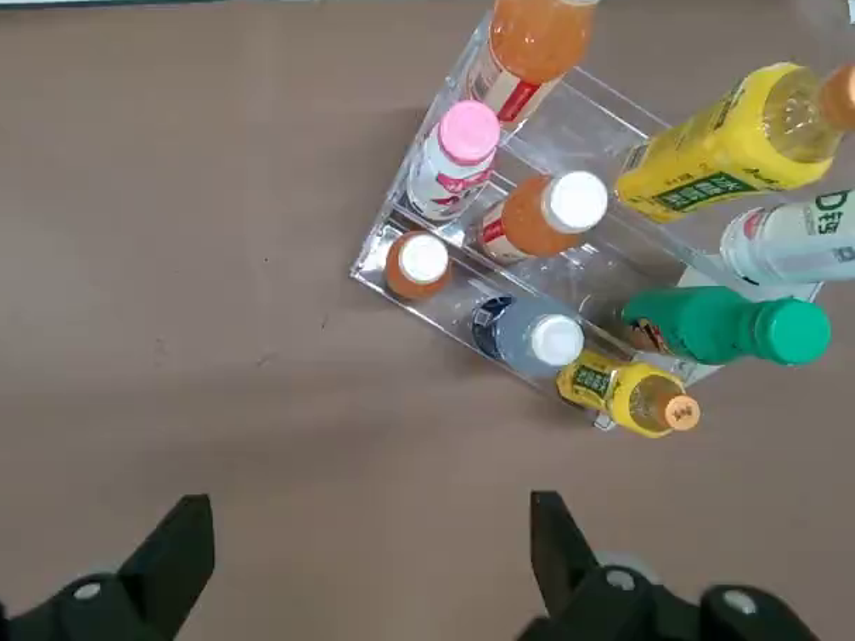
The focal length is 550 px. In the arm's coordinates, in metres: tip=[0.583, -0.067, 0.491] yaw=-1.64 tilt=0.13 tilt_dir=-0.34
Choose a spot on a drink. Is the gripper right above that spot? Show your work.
Drink: at (772, 134)
Going straight down, the gripper lands at: (386, 355)
Offset right in the picture ≈ 0.211 m
Offset up in the picture ≈ 0.146 m
Picture right, in the arm's axes = (cos(yaw), sin(yaw)) = (cos(-1.64), sin(-1.64)) = (-0.069, -0.998)
Picture up, in the arm's axes = (-sin(yaw), cos(yaw)) = (0.998, -0.069)
Move = offset right × picture right + offset up × picture up = 0.211 × (-0.069, -0.998) + 0.146 × (0.998, -0.069) = (0.131, -0.221) m
Target = tip + move = (0.583, -0.067) + (0.131, -0.221) = (0.714, -0.288) m
Length of the move = √(0.131² + (-0.221)²) = 0.257 m
Lined up (within 0.02 m)? 0.257 ≥ 0.02, so no
